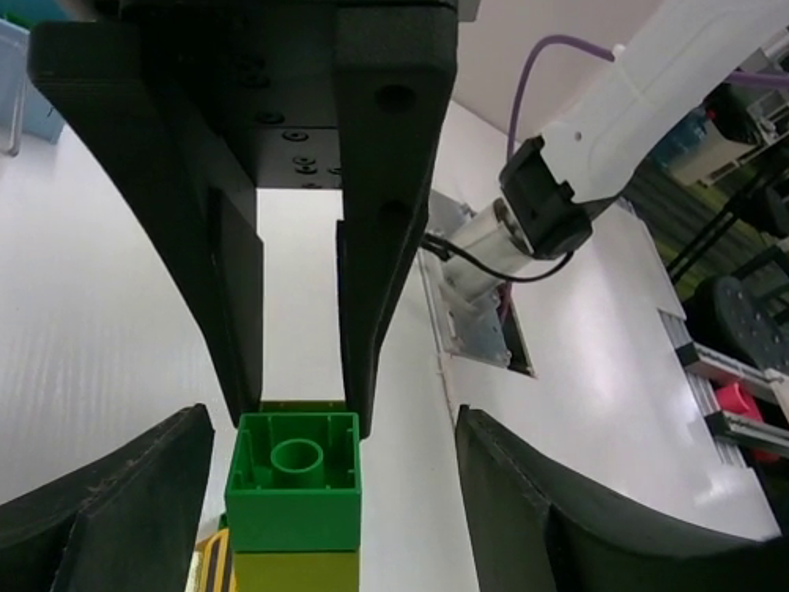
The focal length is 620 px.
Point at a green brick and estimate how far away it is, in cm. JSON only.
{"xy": [295, 492], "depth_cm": 14.4}
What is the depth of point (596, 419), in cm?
65.3
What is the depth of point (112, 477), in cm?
9.9
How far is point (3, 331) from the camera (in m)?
0.316
